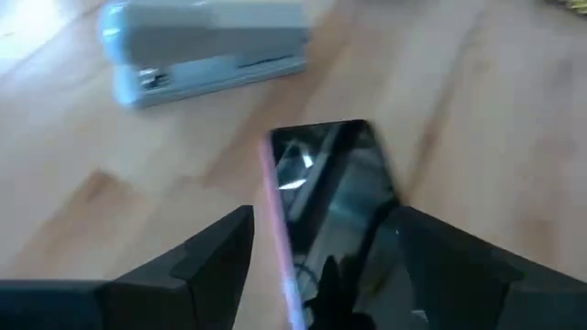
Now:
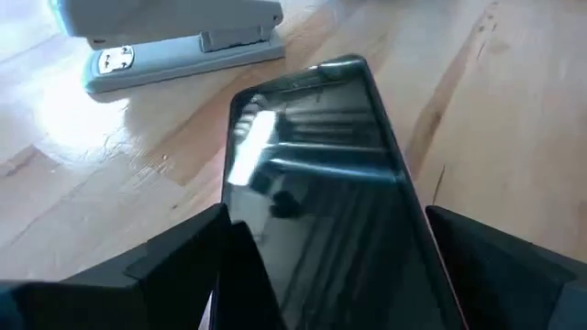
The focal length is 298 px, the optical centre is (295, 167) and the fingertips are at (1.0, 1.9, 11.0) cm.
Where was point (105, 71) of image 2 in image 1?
[145, 89]
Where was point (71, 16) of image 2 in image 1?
[128, 51]
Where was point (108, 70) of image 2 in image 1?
[148, 87]
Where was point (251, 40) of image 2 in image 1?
[278, 56]
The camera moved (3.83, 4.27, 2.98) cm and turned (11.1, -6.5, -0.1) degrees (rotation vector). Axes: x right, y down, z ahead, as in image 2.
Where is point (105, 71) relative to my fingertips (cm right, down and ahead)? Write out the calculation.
Same point in image 1: (145, 89)
Lens distortion: small
With the camera's turn undone = (145, 89) rotated by (-11.1, 6.5, 0.1) degrees = (189, 150)
Shift in x = 189 − 105 = 84 px
Pixels from centre = 189 − 295 = -106 px
Depth = (focal length × move right − pixels from centre × move ahead) / shift = (298 × 3.83 − (-106) × 2.98) / 84 = (1141.34 − (-315.88)) / 84 = 1457.22 / 84 = 17.3 cm
Right of the camera ≈ -11.2 cm
Down from the camera ≈ -5.6 cm
From the fingertips = (right, down, depth) − fingertips = (-11.2, -5.6, 17.3) − (1.0, 1.9, 11.0) = (-12.2, -7.5, 6.3) cm
Between the fingers? no
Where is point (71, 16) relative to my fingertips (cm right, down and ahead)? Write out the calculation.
Same point in image 1: (128, 51)
Lens distortion: small
With the camera's turn undone = (128, 51) rotated by (-11.1, 6.5, 0.1) degrees = (177, 118)
Shift in x = 177 − 71 = 106 px
Pixels from centre = 177 − 295 = -118 px
Depth = (focal length × move right − pixels from centre × move ahead) / shift = (298 × 3.83 − (-118) × 2.98) / 106 = (1141.34 − (-351.64)) / 106 = 1492.98 / 106 = 14.1 cm
Right of the camera ≈ -10.8 cm
Down from the camera ≈ -7.3 cm
From the fingertips = (right, down, depth) − fingertips = (-10.8, -7.3, 14.1) − (1.0, 1.9, 11.0) = (-11.8, -9.2, 3.1) cm
Between the fingers? no
